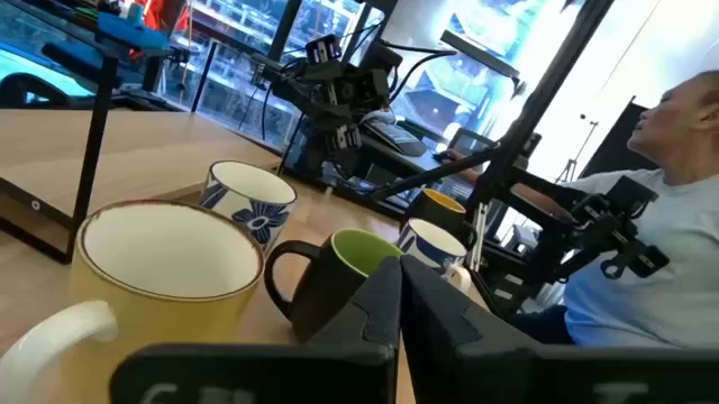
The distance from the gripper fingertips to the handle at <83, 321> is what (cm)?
13.9 cm
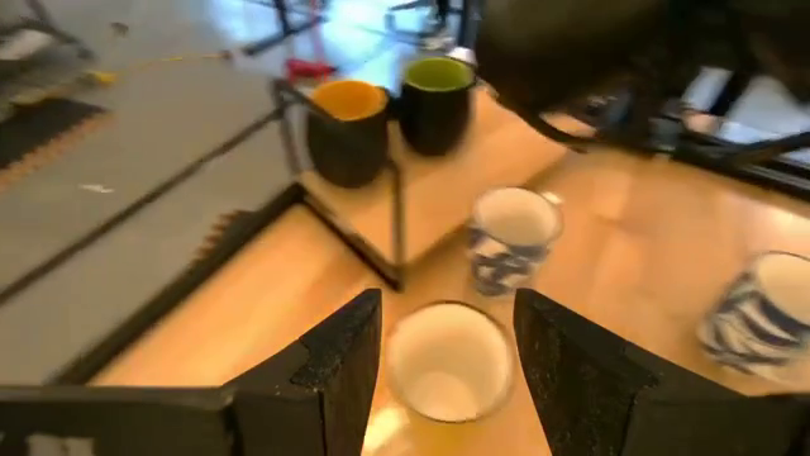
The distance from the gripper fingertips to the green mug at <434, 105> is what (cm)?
42.6 cm
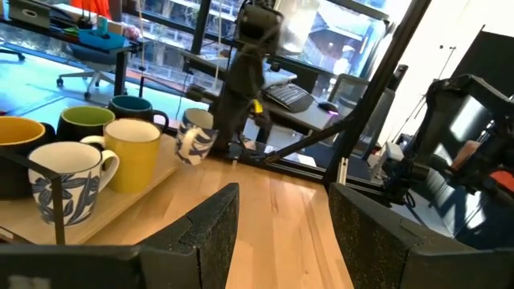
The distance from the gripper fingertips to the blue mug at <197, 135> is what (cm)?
44.1 cm
